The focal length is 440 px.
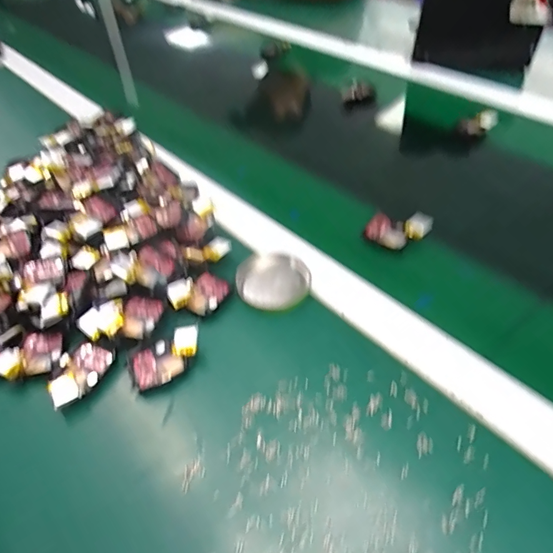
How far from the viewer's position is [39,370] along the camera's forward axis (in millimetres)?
343

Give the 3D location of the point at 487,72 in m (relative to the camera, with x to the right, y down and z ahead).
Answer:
(0.339, -0.329, 0.714)

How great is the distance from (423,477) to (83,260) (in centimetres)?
31.6

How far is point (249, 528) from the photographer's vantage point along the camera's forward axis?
0.264m

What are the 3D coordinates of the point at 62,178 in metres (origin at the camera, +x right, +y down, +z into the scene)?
(-0.223, -0.102, 0.456)

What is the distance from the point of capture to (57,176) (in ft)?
1.491

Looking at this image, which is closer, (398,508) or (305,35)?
(398,508)

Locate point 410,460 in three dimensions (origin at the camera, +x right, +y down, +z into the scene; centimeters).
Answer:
(8.8, 12.0, 28.7)

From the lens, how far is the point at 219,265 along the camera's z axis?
0.405 meters

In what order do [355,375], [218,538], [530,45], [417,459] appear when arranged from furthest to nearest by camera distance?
[530,45], [355,375], [417,459], [218,538]

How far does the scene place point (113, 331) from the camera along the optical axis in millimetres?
347

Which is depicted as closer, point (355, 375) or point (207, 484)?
point (207, 484)

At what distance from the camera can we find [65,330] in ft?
1.206

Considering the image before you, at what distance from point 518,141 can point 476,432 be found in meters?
0.684

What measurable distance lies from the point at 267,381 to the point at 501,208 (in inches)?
27.80

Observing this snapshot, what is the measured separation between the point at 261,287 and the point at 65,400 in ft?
0.581

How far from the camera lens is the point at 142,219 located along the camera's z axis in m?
0.416

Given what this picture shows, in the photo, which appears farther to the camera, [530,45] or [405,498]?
[530,45]

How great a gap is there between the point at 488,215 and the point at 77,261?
0.758 meters

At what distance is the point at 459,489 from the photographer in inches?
10.67

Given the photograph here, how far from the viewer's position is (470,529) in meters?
0.256

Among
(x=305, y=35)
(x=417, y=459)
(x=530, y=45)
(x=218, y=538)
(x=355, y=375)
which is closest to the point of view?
(x=218, y=538)

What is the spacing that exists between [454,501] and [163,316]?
0.246m
